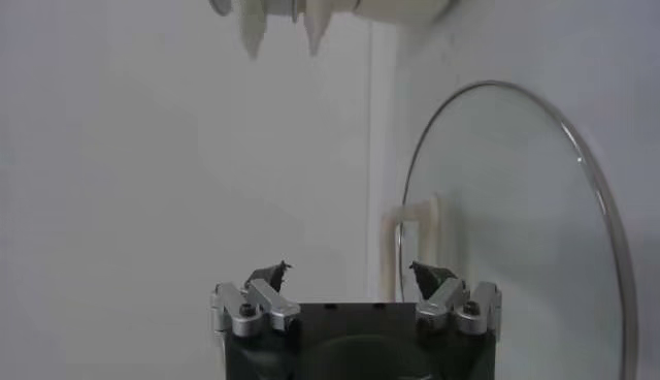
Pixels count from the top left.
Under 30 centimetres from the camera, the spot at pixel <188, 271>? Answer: No.
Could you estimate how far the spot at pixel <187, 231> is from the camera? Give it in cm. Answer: 57.5 centimetres.
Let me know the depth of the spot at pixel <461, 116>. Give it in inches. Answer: 11.6 inches.
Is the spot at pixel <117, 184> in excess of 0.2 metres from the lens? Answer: Yes.
